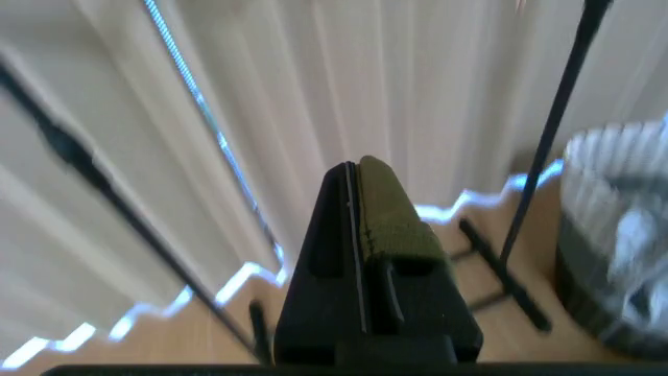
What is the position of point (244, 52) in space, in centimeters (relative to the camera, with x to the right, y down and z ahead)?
(-16.2, -26.0, 66.7)

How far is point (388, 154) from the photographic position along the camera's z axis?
34.20 inches

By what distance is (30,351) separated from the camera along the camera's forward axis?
1.132m

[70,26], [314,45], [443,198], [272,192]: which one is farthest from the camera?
[443,198]

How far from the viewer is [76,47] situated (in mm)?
572

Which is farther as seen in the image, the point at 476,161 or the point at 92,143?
the point at 476,161

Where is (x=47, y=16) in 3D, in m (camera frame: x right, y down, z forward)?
(-0.434, -0.262, 0.530)

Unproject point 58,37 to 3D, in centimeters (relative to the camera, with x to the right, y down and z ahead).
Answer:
(-43.2, -23.9, 55.0)

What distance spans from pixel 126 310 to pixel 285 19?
1.061 metres

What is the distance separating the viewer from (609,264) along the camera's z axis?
614mm

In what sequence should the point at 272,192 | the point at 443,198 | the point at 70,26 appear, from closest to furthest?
the point at 70,26, the point at 272,192, the point at 443,198

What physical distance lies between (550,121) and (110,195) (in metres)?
0.724

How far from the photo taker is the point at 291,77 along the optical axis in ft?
2.229

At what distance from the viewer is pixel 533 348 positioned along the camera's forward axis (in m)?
0.869

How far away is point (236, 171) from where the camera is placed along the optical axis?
0.796m

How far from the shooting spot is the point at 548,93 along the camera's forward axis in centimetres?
89.5

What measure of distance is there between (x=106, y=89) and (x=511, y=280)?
1.093 meters

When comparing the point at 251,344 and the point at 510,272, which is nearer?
the point at 251,344

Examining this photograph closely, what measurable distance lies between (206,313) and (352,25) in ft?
3.191

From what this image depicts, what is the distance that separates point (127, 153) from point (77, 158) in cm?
34.5

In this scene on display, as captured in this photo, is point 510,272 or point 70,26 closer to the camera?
point 70,26

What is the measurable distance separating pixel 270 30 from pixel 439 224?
33.22 inches

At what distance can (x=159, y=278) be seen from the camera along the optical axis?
1.029 m
